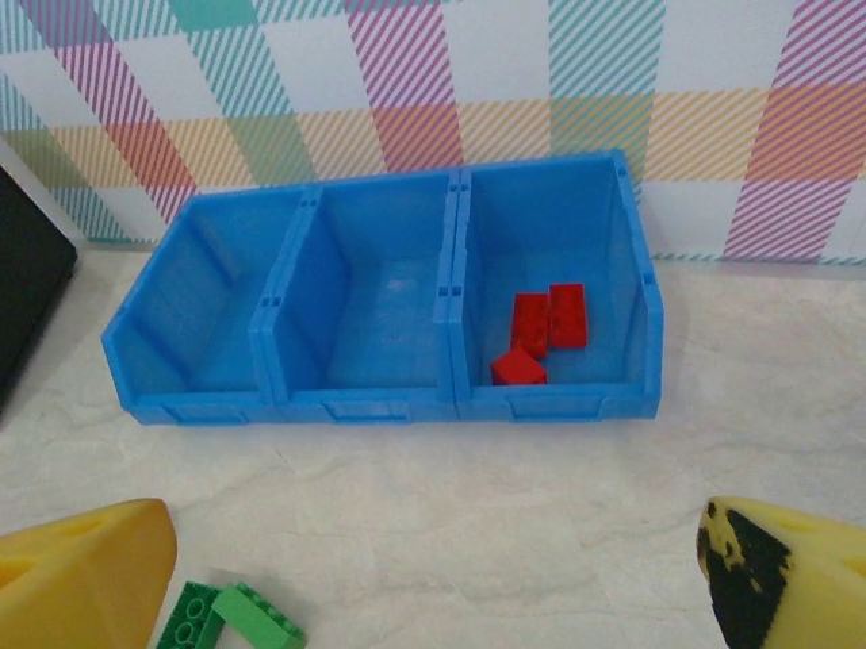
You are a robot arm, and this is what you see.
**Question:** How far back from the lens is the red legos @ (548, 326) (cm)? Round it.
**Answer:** 49 cm

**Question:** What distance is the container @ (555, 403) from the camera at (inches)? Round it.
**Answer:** 16 in

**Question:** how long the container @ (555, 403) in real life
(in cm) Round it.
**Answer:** 45 cm

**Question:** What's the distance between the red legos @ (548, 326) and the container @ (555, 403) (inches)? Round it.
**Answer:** 4 in

